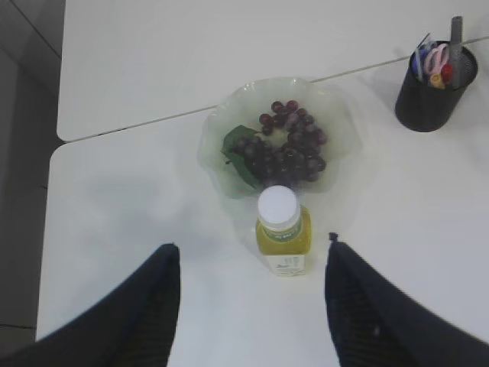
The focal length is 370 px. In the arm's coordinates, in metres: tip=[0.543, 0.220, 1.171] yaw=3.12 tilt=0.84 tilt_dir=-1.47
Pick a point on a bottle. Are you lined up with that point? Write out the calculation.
Bottle: pixel (284, 236)
Spot straight below the gripper: (289, 338)
Gap right in the picture ≈ 0.004 m
Gap up in the picture ≈ 0.083 m
Picture right, in the arm's axes = (cos(yaw), sin(yaw)) = (cos(3.12), sin(3.12)) = (-1.000, 0.022)
Picture up, in the arm's axes = (-sin(yaw), cos(yaw)) = (-0.022, -1.000)
Move = gap right × picture right + gap up × picture up = 0.004 × (-1.000, 0.022) + 0.083 × (-0.022, -1.000) = (-0.006, -0.083) m
Target = tip + move = (0.543, 0.220) + (-0.006, -0.083) = (0.537, 0.137) m
Distance to move = √((-0.006)² + (-0.083)²) = 0.083 m
Lined up (within 0.02 m)? 0.083 ≥ 0.02, so no
